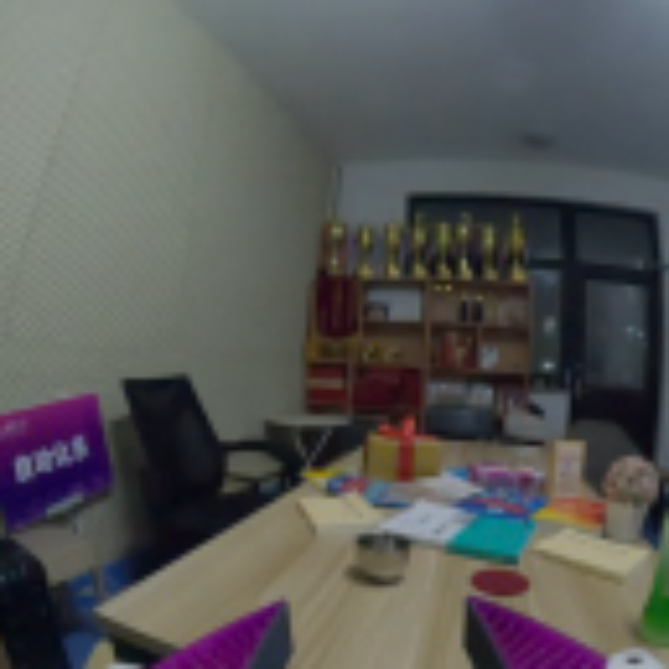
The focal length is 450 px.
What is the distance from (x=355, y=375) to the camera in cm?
376.1

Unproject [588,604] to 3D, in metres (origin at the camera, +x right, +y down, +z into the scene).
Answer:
(0.342, 0.350, 0.459)

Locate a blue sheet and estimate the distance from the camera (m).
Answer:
(490,526), 0.751 m

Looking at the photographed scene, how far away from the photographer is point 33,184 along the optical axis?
1335mm

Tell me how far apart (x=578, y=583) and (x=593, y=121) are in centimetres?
335.6

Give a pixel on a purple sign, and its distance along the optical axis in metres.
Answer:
[44,458], 1.397 metres

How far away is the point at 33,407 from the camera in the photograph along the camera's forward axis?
1.401 m

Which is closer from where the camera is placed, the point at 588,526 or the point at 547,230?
the point at 588,526

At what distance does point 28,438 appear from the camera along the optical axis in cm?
134.4

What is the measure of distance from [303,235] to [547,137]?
215.2cm

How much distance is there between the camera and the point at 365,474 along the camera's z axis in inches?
45.73

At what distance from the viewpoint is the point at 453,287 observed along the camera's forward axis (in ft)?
11.732

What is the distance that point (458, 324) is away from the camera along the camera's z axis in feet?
11.419

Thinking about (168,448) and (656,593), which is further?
(168,448)

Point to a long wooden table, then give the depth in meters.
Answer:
[370, 630], 0.431 meters

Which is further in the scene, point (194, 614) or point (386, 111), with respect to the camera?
point (386, 111)

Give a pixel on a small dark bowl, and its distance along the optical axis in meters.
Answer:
(370,562), 0.562 meters

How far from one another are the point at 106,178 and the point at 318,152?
2405 millimetres

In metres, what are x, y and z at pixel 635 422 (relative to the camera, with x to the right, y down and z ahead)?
(2.571, 0.647, 3.222)

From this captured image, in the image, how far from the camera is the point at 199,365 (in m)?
2.473

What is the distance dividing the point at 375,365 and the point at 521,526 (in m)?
2.983
